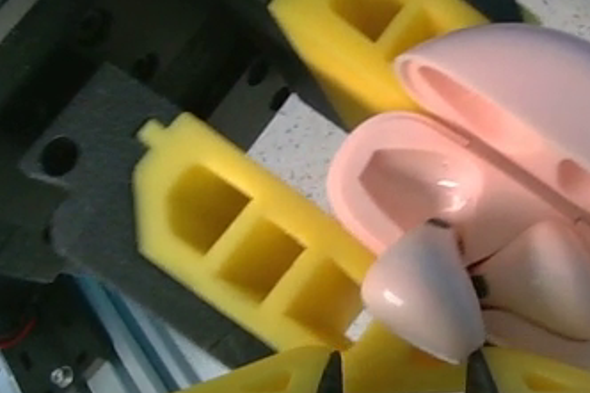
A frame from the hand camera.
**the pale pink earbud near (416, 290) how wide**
Just about 0.5 inches.

